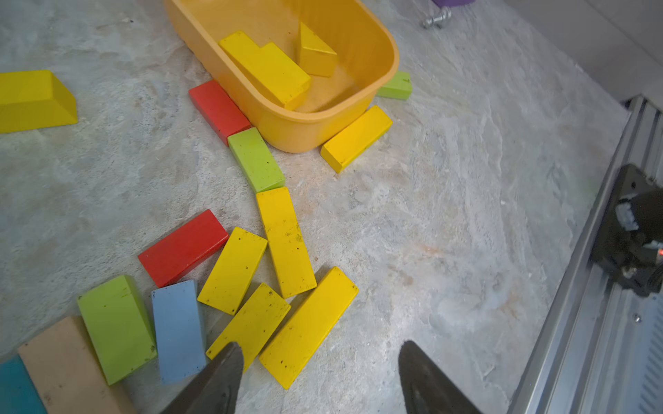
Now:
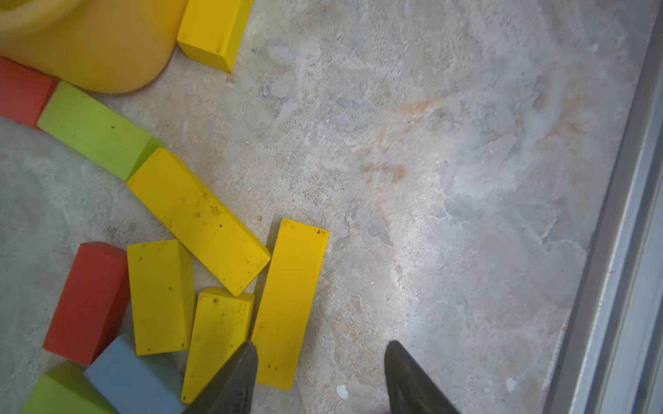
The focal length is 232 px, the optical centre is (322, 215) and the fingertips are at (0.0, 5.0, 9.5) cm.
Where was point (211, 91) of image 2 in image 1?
[323, 175]
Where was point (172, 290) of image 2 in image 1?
[247, 269]
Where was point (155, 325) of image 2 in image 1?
[222, 286]
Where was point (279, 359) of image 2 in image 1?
[291, 360]
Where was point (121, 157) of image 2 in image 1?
[262, 179]
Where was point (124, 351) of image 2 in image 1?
[190, 292]
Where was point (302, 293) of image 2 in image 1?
[325, 322]
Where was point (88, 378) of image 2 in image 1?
[152, 296]
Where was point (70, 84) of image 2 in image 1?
[258, 131]
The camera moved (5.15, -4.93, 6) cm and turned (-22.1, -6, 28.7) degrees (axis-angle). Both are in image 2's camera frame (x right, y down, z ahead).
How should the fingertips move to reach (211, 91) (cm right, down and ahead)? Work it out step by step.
In image 1: (323, 175)
Lens distortion: small
Without the rotation = (323, 175) rotated by (22.1, 6, -28.7) degrees = (302, 74)
Shift in x = 302 - 211 = 91 px
Pixels from centre = 302 - 322 = -20 px
Depth = (focal length × move right - pixels from centre × move ahead) / shift = (232 × 5.15 - (-20) × 6) / 91 = (1194.8 - (-120)) / 91 = 1314.8 / 91 = 14.4 cm
Right of the camera ≈ -6.9 cm
Down from the camera ≈ -7.3 cm
From the fingertips = (right, down, depth) - fingertips = (-6.9, -7.3, 14.4) - (0.0, 5.0, 9.5) = (-6.9, -12.3, 4.9) cm
Is that point where the fingertips would close? no
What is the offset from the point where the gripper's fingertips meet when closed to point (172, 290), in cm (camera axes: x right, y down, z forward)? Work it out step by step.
In image 1: (247, 269)
Lens distortion: small
Without the rotation = (247, 269) rotated by (22.1, 6, -28.7) degrees = (286, 204)
Shift in x = 286 - 172 = 114 px
Pixels from centre = 286 - 322 = -36 px
Depth = (focal length × move right - pixels from centre × move ahead) / shift = (232 × 5.15 - (-36) × 6) / 114 = (1194.8 - (-216)) / 114 = 1410.8 / 114 = 12.4 cm
Right of the camera ≈ -8.0 cm
Down from the camera ≈ 3.7 cm
From the fingertips = (right, down, depth) - fingertips = (-8.0, 3.7, 12.4) - (0.0, 5.0, 9.5) = (-8.0, -1.3, 2.9) cm
Is that point where the fingertips would close? no
